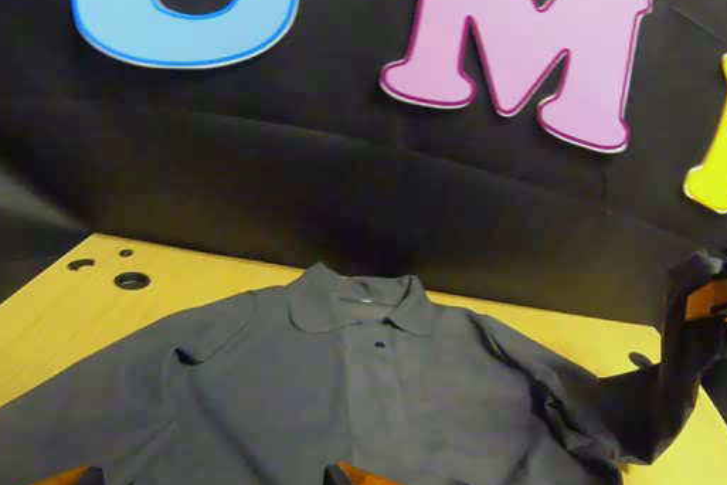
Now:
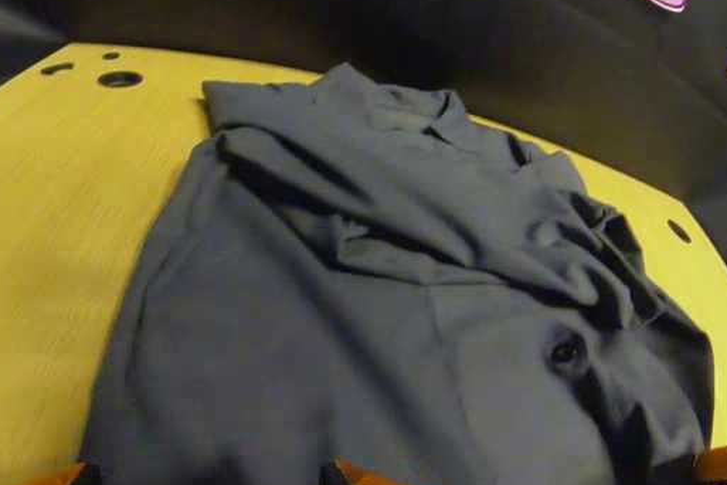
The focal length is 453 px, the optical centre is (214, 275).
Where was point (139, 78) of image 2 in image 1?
[148, 280]
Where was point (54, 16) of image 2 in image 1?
[76, 206]
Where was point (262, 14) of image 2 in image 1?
[248, 220]
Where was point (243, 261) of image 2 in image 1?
[209, 445]
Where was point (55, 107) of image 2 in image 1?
[80, 303]
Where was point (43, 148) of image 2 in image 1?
[68, 342]
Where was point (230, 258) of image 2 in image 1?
[200, 443]
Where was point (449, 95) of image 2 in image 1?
[411, 280]
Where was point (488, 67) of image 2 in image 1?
[443, 248]
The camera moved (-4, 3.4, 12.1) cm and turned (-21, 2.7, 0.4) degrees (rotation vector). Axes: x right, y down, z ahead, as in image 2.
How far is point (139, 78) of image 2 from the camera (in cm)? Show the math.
Match in image 1: (148, 280)
Lens distortion: too large to triangulate
Depth by eye ≈ 49.3 cm
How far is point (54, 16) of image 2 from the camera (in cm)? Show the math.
Match in image 1: (76, 206)
Lens distortion: too large to triangulate
Depth by eye ≈ 51.8 cm
